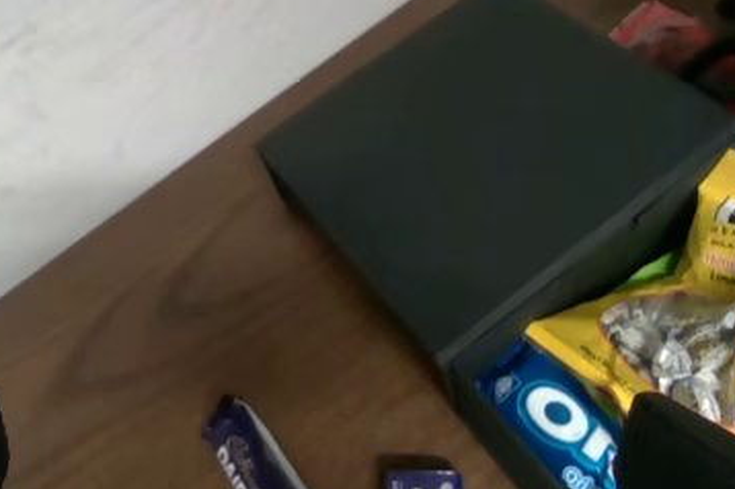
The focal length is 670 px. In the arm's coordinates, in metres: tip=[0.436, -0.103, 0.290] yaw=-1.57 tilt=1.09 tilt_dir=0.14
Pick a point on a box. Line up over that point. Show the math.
Box: at (497, 165)
Going straight down, the gripper lands: below the image
Offset right in the image ≈ 0.054 m
Offset up in the image ≈ 0.193 m
Image right, in the arm's axes = (cos(yaw), sin(yaw)) = (cos(-1.57), sin(-1.57)) = (0.001, -1.000)
Image up, in the arm's axes = (-sin(yaw), cos(yaw)) = (1.000, 0.001)
Move = offset right · image right + offset up · image up = 0.054 · (0.001, -1.000) + 0.193 · (1.000, 0.001) = (0.193, -0.054) m
Target = tip + move = (0.436, -0.103) + (0.193, -0.054) = (0.629, -0.157) m
Length of the move = √(0.193² + (-0.054)²) = 0.200 m
Lined up before moving (within 0.02 m)? 0.200 ≥ 0.02, so no
